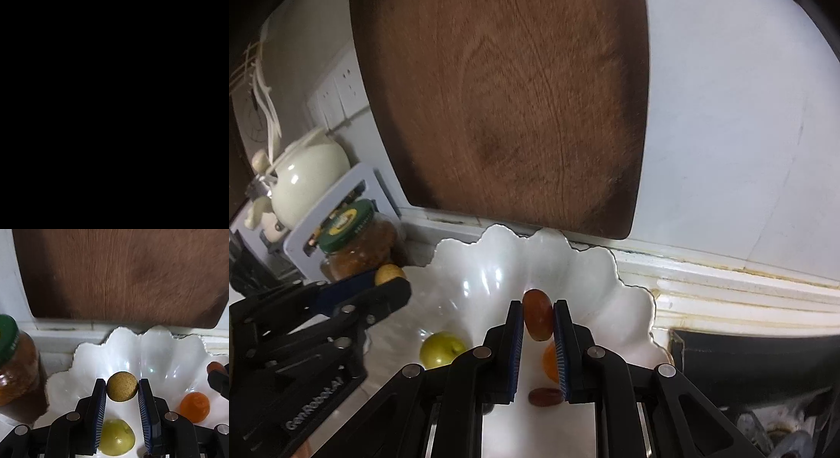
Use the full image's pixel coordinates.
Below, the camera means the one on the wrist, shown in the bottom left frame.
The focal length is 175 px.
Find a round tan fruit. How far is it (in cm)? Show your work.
Position in the image: (122, 386)
Endpoints: (122, 371), (122, 402)
Size in pixels = 402 - 371 = 31 px
Actual size: about 2.1 cm
Depth = focal length * actual size / size in pixels = 175 * 2.1 / 31 = 11.9 cm
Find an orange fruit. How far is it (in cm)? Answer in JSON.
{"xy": [194, 406], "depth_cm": 20.5}
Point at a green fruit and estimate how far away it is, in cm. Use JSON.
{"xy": [116, 438], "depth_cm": 16.8}
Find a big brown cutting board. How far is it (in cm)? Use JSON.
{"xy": [135, 231], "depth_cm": 14.4}
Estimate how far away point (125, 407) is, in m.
0.24
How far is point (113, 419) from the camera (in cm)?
18.7
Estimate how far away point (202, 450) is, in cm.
6.1
